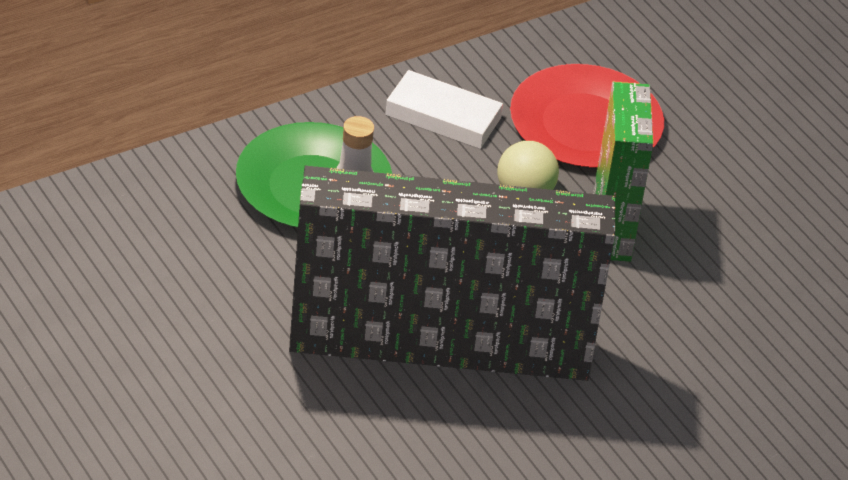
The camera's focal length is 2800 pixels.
<question>For this image, determine the depth of pixel (x=369, y=30). (in m) Format: JSON</question>
<answer>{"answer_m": 4.68}</answer>
<question>Tell me how far into the scene the ball at (x=528, y=166) sits, measured from the camera. (in m) Format: JSON</question>
<answer>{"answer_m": 3.01}</answer>
<question>Checking: how far is the box at (x=450, y=272) from my camera right now, in m? Format: JSON</question>
<answer>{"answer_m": 2.77}</answer>
<question>Estimate how far pixel (x=338, y=212) lies from the box at (x=450, y=272) in the physical scene. (in m) Format: JSON</question>
<answer>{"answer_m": 0.13}</answer>
<question>Calculate the distance from the ball at (x=528, y=166) to pixel (x=369, y=30). (in m) Format: JSON</question>
<answer>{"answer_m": 1.71}</answer>
<question>Looking at this photo, would you say pixel (x=338, y=212) is nearer to the camera than pixel (x=460, y=75)? Format: JSON</question>
<answer>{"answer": true}</answer>
<question>How far away from the viewer does pixel (x=504, y=294) sit, in m? Format: JSON</question>
<answer>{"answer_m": 2.79}</answer>
<question>When you look at this picture and think about how far things are from the camera, which would you say is nearer, pixel (x=522, y=14) or pixel (x=369, y=171)? Format: JSON</question>
<answer>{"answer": "pixel (x=369, y=171)"}</answer>
